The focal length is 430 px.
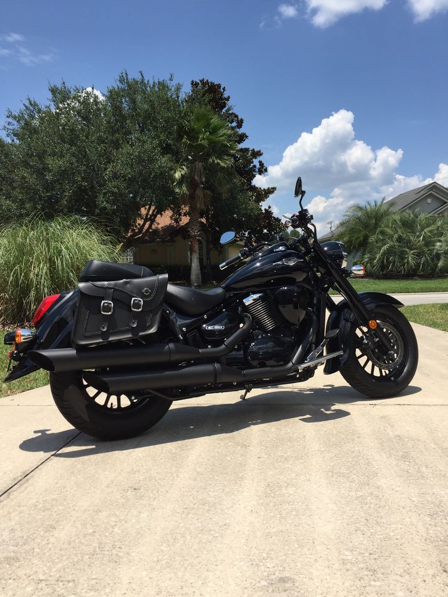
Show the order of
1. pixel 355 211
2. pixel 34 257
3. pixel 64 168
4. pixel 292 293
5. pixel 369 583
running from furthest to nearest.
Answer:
pixel 355 211 → pixel 64 168 → pixel 34 257 → pixel 292 293 → pixel 369 583

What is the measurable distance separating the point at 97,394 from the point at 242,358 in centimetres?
102

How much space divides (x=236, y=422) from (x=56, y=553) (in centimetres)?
161

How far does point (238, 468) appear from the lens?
245 cm

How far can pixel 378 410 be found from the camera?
10.8 ft

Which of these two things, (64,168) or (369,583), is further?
(64,168)

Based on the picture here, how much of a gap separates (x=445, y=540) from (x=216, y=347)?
1666mm

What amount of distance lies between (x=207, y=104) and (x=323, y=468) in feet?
67.2

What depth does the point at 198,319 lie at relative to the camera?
3.00m

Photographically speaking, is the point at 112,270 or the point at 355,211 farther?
the point at 355,211

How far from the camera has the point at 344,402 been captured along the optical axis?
355 centimetres

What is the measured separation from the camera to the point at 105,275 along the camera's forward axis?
8.80ft

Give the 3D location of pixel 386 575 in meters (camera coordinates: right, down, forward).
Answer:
(0.60, 1.03, 1.58)

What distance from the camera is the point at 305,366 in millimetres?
3074

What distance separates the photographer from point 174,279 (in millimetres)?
29153

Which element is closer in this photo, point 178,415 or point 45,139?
point 178,415

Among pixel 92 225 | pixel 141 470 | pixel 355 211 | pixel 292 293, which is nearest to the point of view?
pixel 141 470

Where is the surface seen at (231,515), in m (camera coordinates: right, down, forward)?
(0.03, 1.02, 2.01)

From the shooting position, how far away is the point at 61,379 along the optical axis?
2.66 m

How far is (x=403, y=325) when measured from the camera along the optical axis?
145 inches

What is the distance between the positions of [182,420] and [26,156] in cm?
1681

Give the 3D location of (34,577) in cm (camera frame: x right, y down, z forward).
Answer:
(-74, 110, 167)

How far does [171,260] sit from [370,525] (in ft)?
99.9
